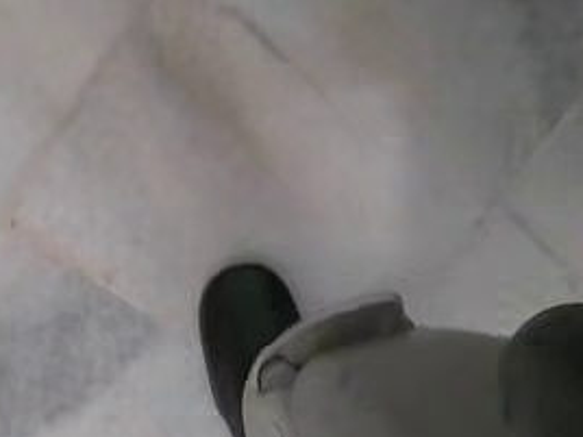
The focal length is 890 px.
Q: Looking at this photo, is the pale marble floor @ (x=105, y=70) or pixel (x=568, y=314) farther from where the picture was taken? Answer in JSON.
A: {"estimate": "pale marble floor @ (x=105, y=70)"}
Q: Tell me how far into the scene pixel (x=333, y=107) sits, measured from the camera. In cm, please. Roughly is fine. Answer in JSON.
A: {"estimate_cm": 60}
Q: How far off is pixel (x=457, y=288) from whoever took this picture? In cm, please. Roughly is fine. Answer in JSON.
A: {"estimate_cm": 61}
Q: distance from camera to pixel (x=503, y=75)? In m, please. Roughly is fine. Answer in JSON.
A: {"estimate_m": 0.61}
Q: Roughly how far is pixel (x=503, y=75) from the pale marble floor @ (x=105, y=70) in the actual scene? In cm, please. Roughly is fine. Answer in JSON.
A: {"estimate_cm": 26}
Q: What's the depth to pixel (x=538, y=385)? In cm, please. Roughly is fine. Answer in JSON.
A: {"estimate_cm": 10}
